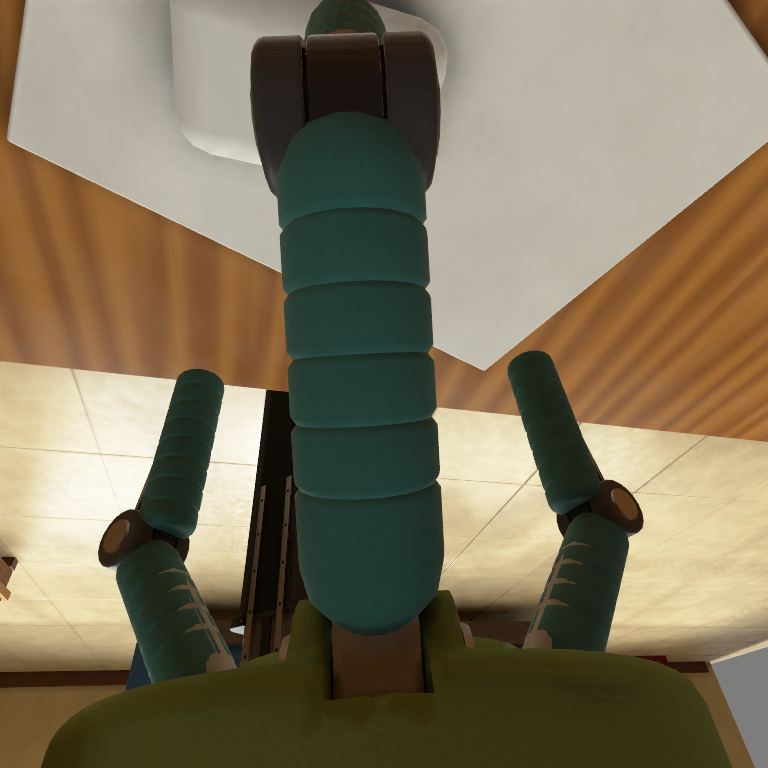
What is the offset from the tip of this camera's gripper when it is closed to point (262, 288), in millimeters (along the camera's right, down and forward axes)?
(-66, -34, 164)

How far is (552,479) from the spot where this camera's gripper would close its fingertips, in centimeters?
6.8

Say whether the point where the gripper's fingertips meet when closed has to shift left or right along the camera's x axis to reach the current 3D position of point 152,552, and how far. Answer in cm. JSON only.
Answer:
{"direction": "left", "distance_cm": 4.7}

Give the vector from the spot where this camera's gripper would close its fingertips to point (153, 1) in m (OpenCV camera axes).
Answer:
(-0.079, -0.117, 0.051)

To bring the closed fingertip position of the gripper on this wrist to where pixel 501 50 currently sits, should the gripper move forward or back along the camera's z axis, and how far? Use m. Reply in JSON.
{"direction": "forward", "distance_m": 0.069}

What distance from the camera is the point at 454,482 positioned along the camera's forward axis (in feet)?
7.407

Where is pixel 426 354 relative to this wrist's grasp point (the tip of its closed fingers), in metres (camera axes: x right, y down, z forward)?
(0.010, 0.020, -0.086)

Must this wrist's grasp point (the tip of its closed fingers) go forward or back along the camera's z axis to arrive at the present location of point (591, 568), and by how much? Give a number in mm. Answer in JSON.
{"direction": "back", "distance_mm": 27}

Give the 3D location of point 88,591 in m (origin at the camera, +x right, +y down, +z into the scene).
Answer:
(-1.815, 1.275, 3.050)

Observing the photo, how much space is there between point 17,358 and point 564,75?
35.7cm

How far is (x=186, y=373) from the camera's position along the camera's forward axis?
144mm

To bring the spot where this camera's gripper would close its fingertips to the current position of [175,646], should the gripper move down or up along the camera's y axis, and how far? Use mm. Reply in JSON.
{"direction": "down", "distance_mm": 71}

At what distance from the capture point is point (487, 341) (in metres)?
0.329

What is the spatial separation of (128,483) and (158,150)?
7.150 ft

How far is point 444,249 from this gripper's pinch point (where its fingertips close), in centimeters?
15.5

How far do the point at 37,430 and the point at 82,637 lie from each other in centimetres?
288.9

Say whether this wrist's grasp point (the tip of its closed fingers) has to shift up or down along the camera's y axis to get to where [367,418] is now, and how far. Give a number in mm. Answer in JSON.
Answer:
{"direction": "down", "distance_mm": 26}

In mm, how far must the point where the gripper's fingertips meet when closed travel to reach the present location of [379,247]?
91

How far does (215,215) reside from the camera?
0.248m

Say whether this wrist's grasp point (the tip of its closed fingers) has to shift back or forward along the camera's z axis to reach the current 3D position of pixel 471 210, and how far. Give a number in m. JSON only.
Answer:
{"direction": "forward", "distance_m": 0.124}
